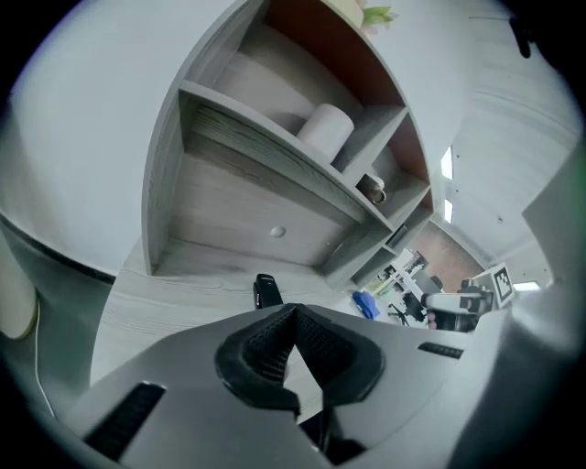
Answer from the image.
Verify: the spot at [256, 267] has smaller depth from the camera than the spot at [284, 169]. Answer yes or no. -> no
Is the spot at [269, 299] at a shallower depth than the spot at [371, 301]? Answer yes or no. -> yes
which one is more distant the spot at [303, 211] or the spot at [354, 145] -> the spot at [303, 211]
